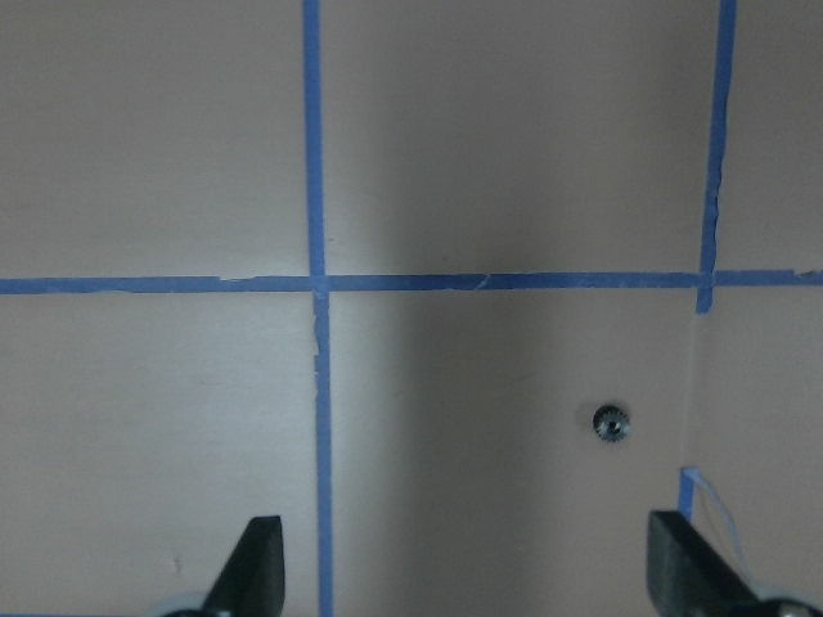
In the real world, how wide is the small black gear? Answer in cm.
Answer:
The span of the small black gear from edge to edge is 2.2 cm.
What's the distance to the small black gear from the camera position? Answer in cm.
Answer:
From where the picture was taken, the small black gear is about 38.5 cm away.
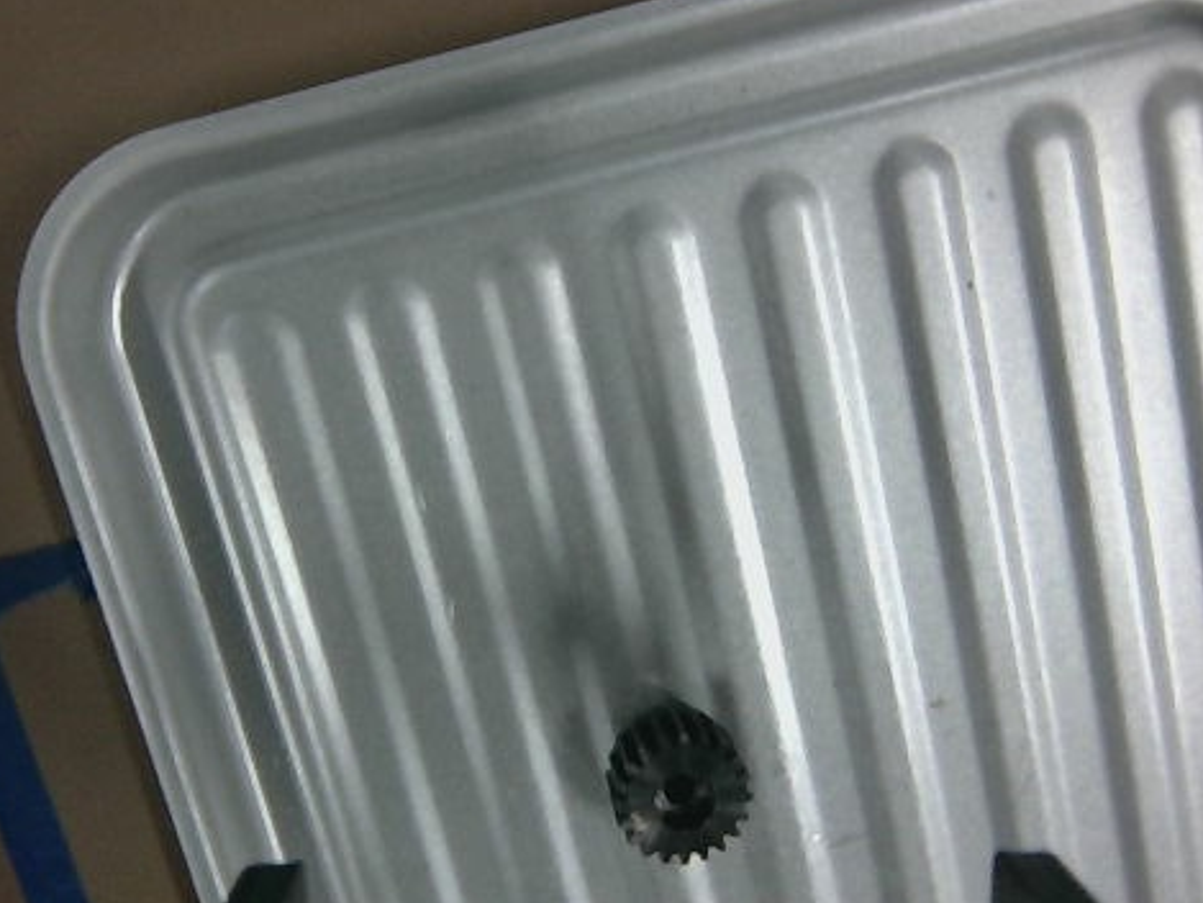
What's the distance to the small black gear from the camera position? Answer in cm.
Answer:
From where the picture was taken, the small black gear is about 18.3 cm away.
